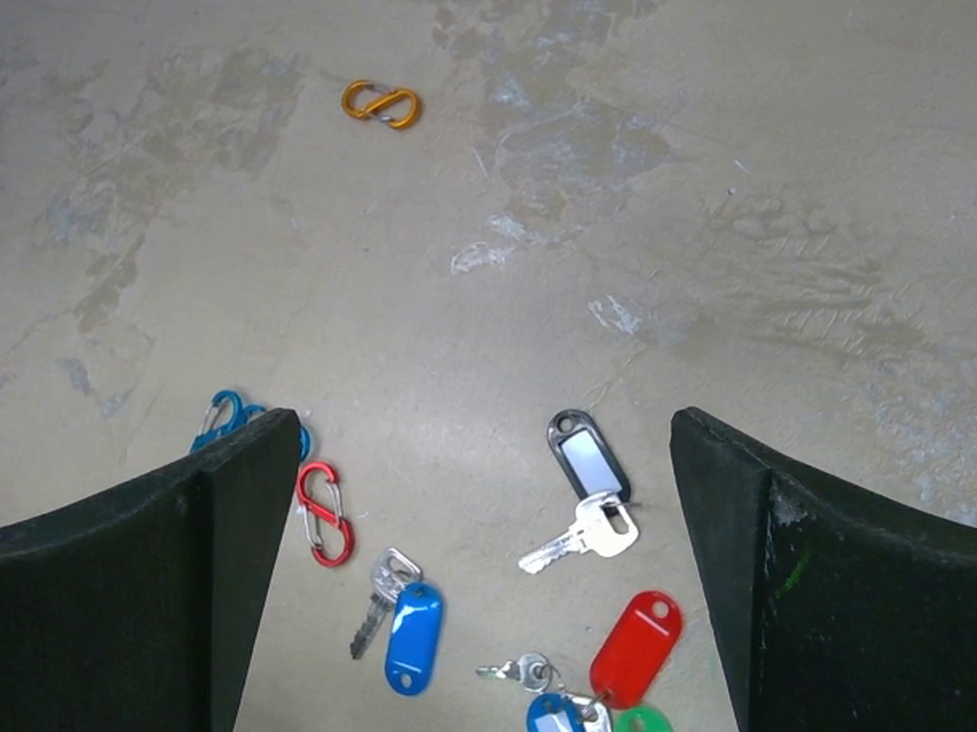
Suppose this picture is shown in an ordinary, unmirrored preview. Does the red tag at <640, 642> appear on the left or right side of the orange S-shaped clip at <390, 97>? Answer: right
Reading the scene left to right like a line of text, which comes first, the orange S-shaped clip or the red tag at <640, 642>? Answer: the orange S-shaped clip
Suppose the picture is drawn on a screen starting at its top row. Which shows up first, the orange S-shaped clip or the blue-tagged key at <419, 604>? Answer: the orange S-shaped clip
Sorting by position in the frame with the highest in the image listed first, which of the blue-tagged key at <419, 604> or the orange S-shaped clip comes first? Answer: the orange S-shaped clip
